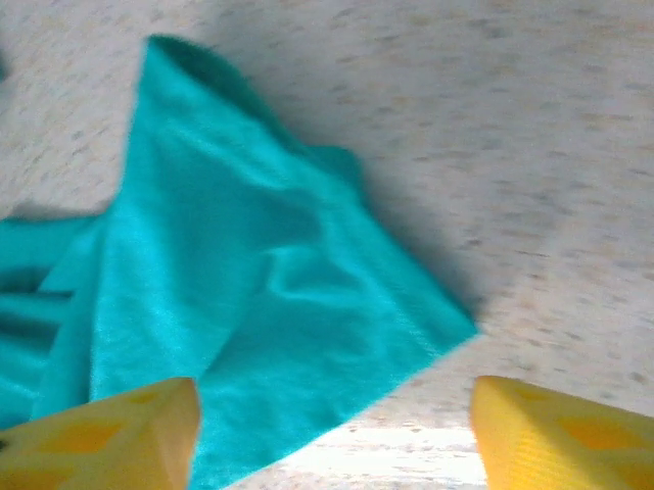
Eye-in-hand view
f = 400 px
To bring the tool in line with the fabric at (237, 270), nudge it left.
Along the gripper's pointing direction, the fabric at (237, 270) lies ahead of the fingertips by 7.1 centimetres.
